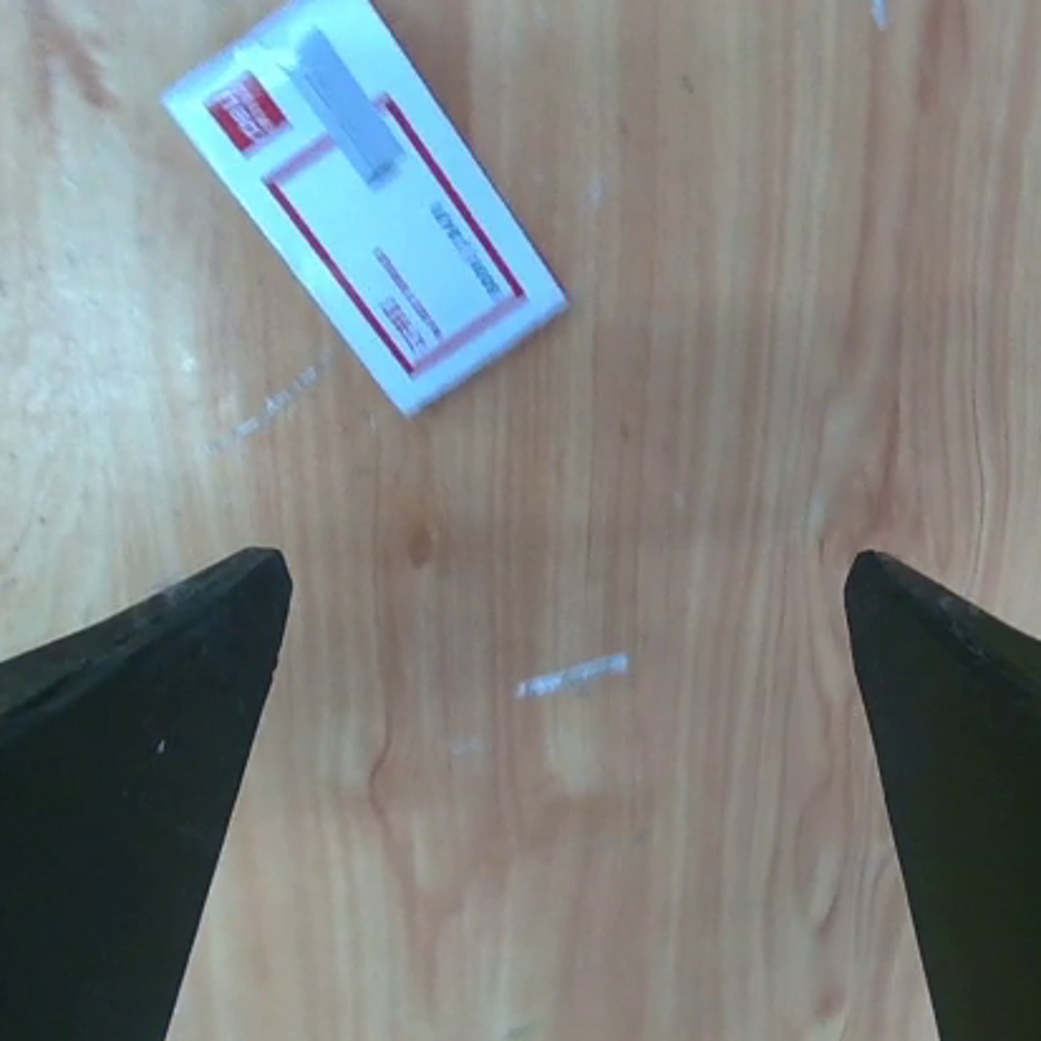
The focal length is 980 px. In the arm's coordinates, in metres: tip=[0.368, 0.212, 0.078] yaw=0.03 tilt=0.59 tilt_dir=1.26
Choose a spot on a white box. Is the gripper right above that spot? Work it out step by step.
White box: at (313, 114)
Spot straight below the gripper: (510, 453)
Error right in the picture ≈ -0.034 m
Error up in the picture ≈ 0.068 m
Picture right, in the arm's axes = (cos(yaw), sin(yaw)) = (cos(0.03), sin(0.03)) = (1.000, 0.030)
Picture up, in the arm's axes = (-sin(yaw), cos(yaw)) = (-0.030, 1.000)
Move = error right × picture right + error up × picture up = -0.034 × (1.000, 0.030) + 0.068 × (-0.030, 1.000) = (-0.036, 0.067) m
New position = tip + move = (0.368, 0.212) + (-0.036, 0.067) = (0.332, 0.279) m
Distance to move = √((-0.036)² + 0.067²) = 0.076 m
Lined up (within 0.02 m)? 0.076 ≥ 0.02, so no
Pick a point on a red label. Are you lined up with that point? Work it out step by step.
Red label: at (245, 112)
Spot straight below the gripper: (510, 453)
Error right in the picture ≈ -0.045 m
Error up in the picture ≈ 0.068 m
Picture right, in the arm's axes = (cos(yaw), sin(yaw)) = (cos(0.03), sin(0.03)) = (1.000, 0.030)
Picture up, in the arm's axes = (-sin(yaw), cos(yaw)) = (-0.030, 1.000)
Move = error right × picture right + error up × picture up = -0.045 × (1.000, 0.030) + 0.068 × (-0.030, 1.000) = (-0.047, 0.067) m
New position = tip + move = (0.368, 0.212) + (-0.047, 0.067) = (0.321, 0.279) m
Distance to move = √((-0.047)² + 0.067²) = 0.082 m
Lined up (within 0.02 m)? 0.082 ≥ 0.02, so no
